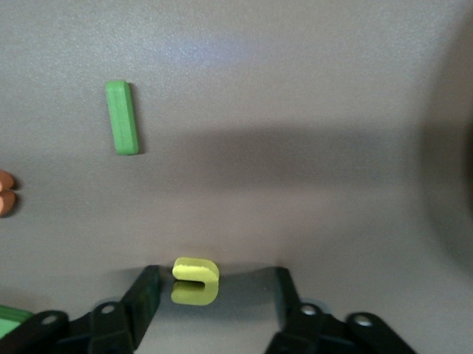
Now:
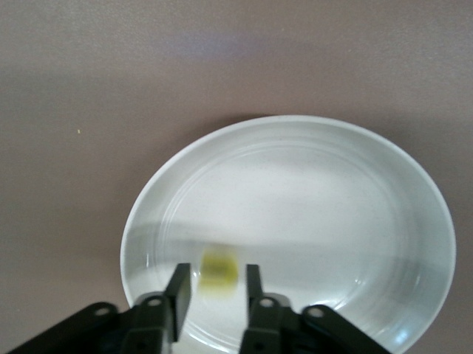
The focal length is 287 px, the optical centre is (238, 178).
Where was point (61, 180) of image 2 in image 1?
[352, 57]
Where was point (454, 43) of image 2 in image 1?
out of view
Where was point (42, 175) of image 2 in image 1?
[324, 55]
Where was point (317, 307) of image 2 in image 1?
on the gripper
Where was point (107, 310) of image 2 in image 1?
on the gripper
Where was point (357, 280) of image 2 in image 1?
out of view
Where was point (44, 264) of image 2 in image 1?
[314, 203]
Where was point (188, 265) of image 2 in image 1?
on the gripper
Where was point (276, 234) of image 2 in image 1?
out of view
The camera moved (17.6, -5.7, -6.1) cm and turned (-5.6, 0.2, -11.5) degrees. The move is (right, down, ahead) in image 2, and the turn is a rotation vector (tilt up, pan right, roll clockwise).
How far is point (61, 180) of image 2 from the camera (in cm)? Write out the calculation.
Same point in image 1: (352, 57)
Lens distortion: small
Corrected for the turn = (352, 57) rotated by (5.6, -0.2, 11.5) degrees = (381, 50)
Parallax in x = 381 - 61 = 320 px
Pixels from centre = 381 - 238 = 143 px
Depth = (focal length * move right - pixels from centre * move ahead) / parallax = (287 * 17.6 - 143 * (-6.1)) / 320 = (5051.2 - (-872.3)) / 320 = 5923.5 / 320 = 18.5 cm
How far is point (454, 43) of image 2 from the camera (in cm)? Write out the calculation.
Same point in image 1: out of view, so can't triangulate
Depth by eye ≈ 14.9 cm
